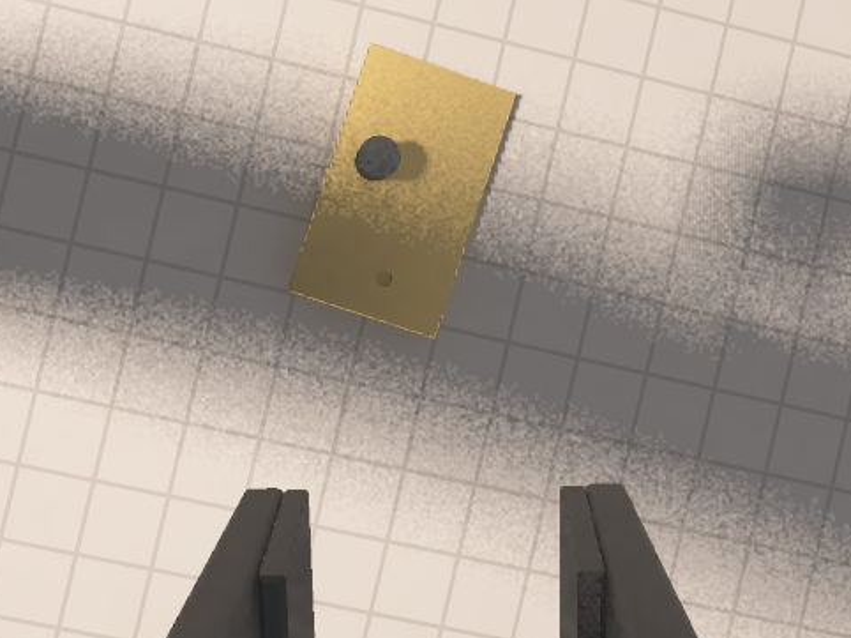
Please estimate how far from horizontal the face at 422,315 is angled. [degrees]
0°.
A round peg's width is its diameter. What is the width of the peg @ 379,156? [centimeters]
1.3cm.
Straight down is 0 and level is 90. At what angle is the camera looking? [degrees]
7°.
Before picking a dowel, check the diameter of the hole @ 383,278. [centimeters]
0.6cm.
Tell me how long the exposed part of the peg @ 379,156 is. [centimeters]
3.6cm.
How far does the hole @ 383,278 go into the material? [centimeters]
0.5cm.
